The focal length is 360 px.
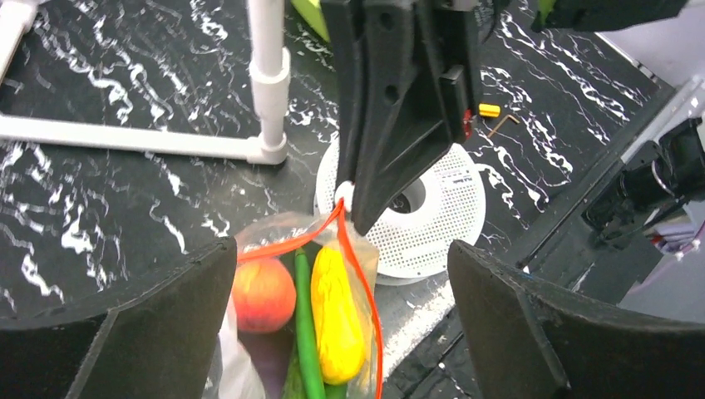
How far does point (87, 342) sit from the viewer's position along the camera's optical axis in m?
0.065

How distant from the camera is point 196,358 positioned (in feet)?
0.363

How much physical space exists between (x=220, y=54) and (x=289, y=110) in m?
0.137

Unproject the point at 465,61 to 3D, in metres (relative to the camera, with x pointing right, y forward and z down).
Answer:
(0.059, 0.177, -0.070)

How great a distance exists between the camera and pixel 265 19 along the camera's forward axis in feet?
0.839

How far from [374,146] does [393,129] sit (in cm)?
1.5

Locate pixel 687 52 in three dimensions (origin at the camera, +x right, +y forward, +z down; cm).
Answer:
(58.8, 61.2, -25.9)

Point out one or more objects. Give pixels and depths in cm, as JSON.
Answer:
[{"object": "yellow banana", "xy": [337, 316], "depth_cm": 29.9}, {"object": "green pepper", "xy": [304, 333], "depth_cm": 30.1}]

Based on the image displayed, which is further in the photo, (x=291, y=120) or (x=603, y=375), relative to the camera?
(x=291, y=120)

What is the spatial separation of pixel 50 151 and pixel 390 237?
43.3 cm

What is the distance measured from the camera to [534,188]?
515 millimetres

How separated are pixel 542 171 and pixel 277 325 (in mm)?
439

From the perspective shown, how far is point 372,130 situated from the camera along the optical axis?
0.184 m

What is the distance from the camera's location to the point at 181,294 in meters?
0.101

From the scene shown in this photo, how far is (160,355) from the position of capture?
9.0 cm

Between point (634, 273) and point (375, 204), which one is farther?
point (634, 273)

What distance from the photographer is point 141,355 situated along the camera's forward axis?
0.081 meters
